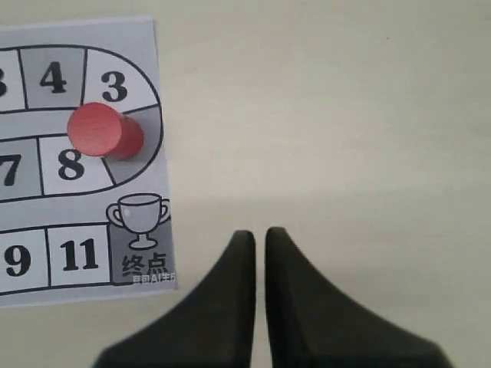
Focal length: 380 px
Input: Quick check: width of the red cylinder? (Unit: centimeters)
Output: 3.1 centimetres
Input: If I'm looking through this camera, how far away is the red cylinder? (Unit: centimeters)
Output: 23.5 centimetres
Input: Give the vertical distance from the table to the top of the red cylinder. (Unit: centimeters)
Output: 5.6 centimetres
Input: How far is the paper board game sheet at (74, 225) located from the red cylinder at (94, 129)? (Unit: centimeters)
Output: 9.6 centimetres
